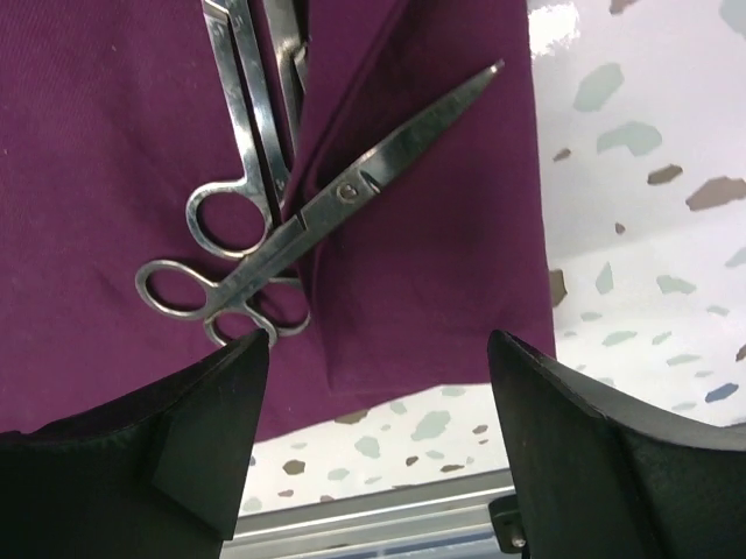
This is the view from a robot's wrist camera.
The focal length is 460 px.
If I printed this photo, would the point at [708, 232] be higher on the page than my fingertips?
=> Yes.
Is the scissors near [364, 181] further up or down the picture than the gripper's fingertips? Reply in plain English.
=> The scissors near [364, 181] is further up in the picture.
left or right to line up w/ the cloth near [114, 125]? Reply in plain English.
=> The cloth near [114, 125] is positioned to the gripper's left.
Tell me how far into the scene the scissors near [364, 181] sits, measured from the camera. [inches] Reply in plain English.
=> The range from the camera to the scissors near [364, 181] is 4.9 inches.
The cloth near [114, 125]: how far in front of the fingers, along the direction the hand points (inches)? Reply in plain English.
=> Depth-wise, along the approach, the cloth near [114, 125] lies in front of the fingers by 1.2 inches.
